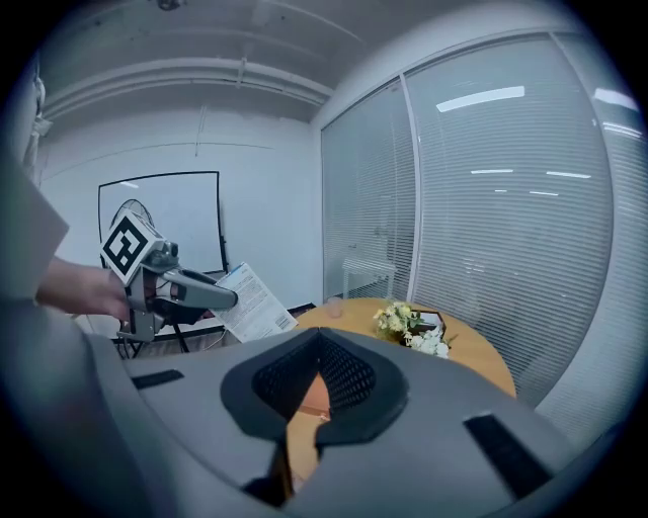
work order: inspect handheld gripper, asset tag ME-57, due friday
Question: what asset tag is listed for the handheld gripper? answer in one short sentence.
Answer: the asset tag is ME-57.

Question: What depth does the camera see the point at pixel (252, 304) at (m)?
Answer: Judging by eye, the point at pixel (252, 304) is 0.21m from the camera.

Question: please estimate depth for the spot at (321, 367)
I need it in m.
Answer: From the lens, the spot at (321, 367) is about 0.10m away.

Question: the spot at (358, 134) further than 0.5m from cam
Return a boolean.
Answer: true

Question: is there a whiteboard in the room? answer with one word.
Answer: yes

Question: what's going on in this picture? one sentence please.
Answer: a fisheye view from a gripper shows a room with a hand holding another gripper that has a black and white marker on it and is gripping a white printed item, with a round table and flowers nearby.

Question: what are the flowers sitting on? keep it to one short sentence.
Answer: they're on a round wooden-looking table.

